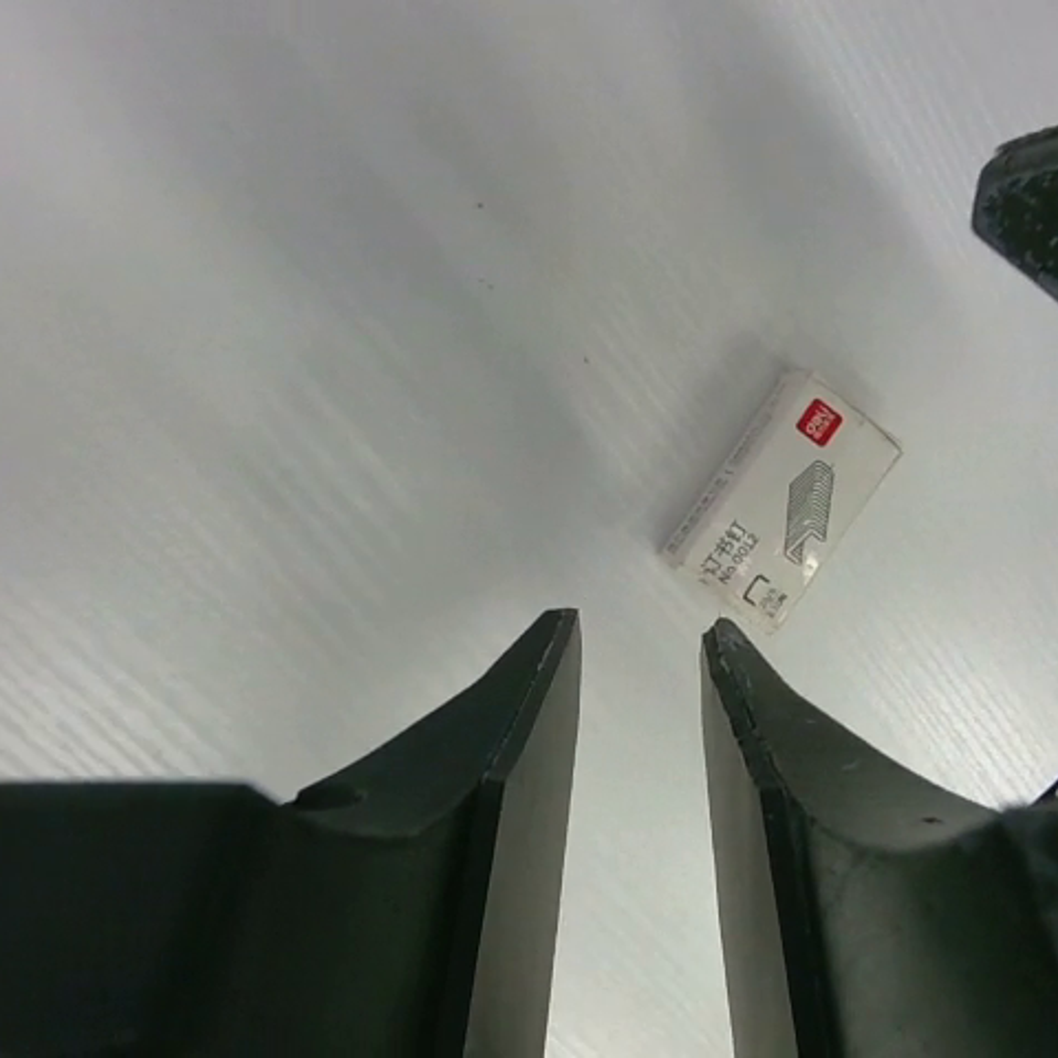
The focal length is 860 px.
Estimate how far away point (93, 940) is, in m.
0.031
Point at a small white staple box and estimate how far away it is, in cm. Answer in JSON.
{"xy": [807, 463], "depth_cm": 19.7}
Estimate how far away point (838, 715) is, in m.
0.232
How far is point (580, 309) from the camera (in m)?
0.189
